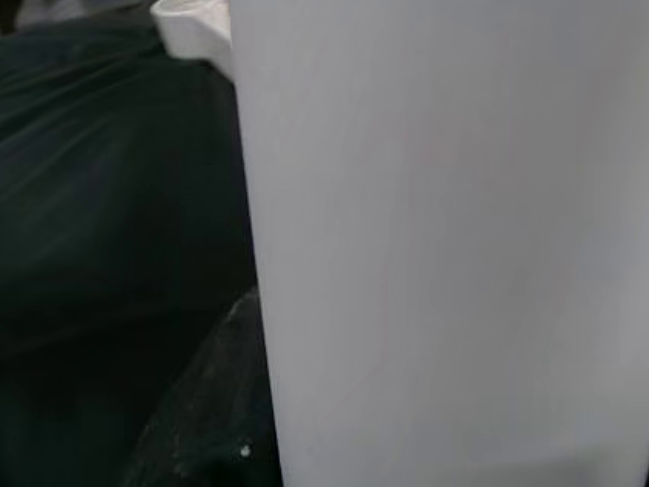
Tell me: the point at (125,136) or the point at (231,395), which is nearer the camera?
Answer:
the point at (231,395)
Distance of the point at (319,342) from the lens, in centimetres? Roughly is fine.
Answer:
5 cm
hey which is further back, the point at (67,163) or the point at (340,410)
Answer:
the point at (67,163)
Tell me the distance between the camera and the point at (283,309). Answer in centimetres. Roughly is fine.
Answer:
6 cm
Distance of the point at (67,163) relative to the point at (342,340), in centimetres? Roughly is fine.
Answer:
36 cm
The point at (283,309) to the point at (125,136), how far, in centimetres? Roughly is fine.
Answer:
36 cm
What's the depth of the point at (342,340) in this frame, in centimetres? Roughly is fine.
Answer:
5 cm
